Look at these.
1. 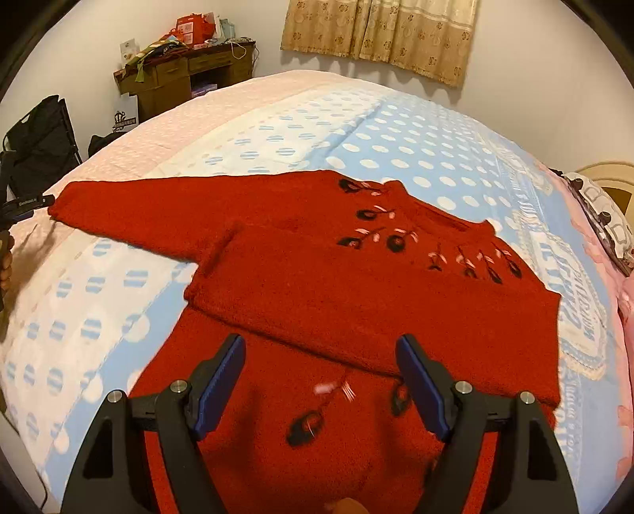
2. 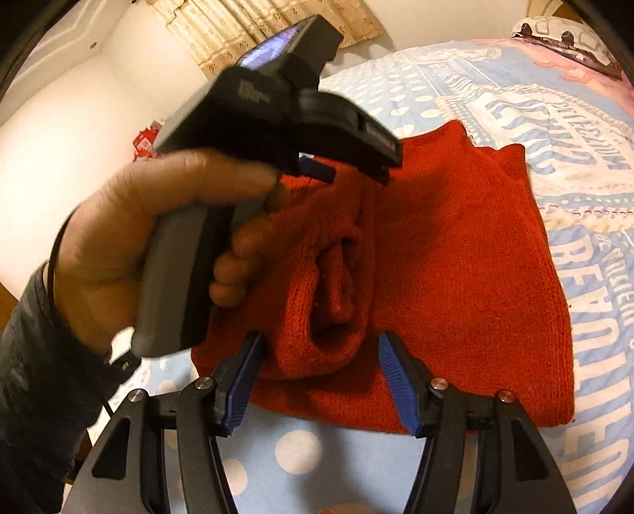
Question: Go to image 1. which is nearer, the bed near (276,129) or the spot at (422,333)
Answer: The spot at (422,333)

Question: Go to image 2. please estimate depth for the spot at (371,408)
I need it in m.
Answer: ~0.099m

